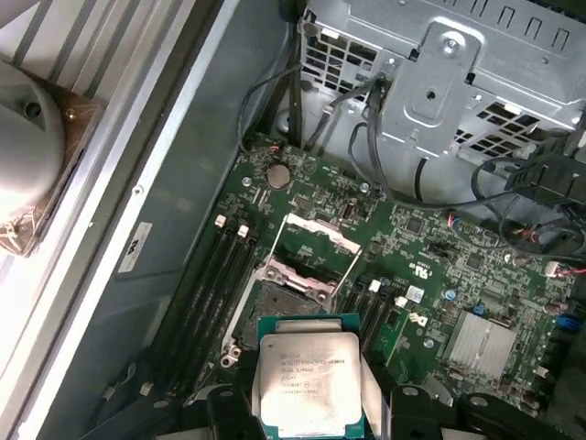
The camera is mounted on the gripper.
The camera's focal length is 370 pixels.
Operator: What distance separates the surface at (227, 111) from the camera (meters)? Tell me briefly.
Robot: Looking through the camera, the surface at (227, 111) is about 0.251 m away.
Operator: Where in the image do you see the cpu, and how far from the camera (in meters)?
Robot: (310, 378), 0.154 m
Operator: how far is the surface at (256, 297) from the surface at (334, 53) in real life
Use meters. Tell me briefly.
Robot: From the surface at (334, 53) to the surface at (256, 297) it is 0.201 m.
